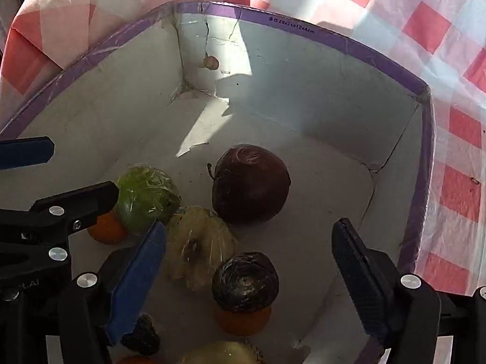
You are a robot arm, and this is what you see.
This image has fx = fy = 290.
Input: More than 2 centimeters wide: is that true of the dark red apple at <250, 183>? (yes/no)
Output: yes
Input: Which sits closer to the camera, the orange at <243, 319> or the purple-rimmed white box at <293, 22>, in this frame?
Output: The nearer one is the orange.
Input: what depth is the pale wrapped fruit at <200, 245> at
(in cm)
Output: Depth: 19.5 centimeters.
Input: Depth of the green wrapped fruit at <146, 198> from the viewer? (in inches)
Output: Around 8.2 inches.
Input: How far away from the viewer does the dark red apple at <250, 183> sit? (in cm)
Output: 19.8 centimeters from the camera.
